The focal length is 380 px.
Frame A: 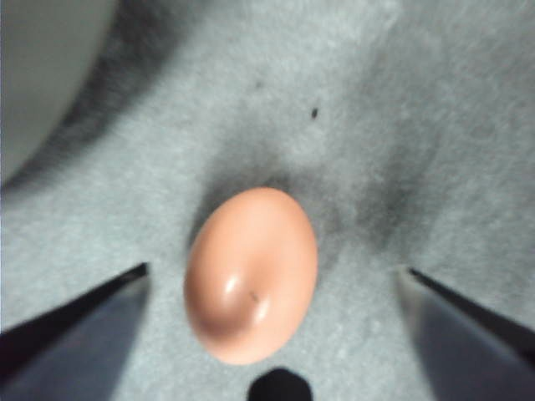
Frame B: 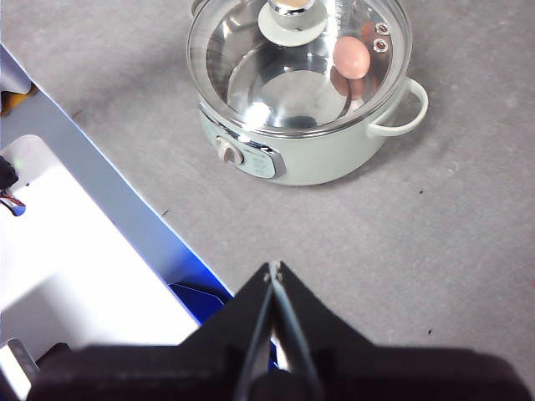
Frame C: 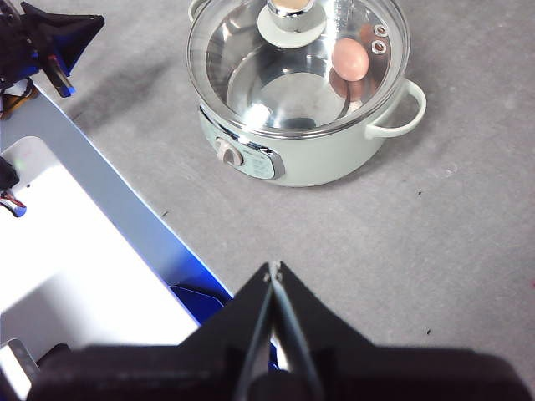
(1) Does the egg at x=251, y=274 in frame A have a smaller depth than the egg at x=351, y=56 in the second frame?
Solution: Yes
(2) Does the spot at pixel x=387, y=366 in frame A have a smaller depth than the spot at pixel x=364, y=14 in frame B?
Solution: Yes
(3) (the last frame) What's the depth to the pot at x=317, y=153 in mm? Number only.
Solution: 395
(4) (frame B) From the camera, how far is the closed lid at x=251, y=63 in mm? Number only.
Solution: 515
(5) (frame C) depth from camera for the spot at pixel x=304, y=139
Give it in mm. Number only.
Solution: 370
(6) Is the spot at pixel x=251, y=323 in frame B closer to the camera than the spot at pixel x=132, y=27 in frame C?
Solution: Yes
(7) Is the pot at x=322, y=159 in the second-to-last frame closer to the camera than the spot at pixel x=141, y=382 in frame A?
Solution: No
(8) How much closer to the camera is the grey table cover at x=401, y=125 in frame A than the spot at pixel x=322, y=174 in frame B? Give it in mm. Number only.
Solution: 294
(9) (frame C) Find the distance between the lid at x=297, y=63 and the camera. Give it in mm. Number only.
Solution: 526
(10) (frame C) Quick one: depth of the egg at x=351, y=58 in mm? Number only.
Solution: 454
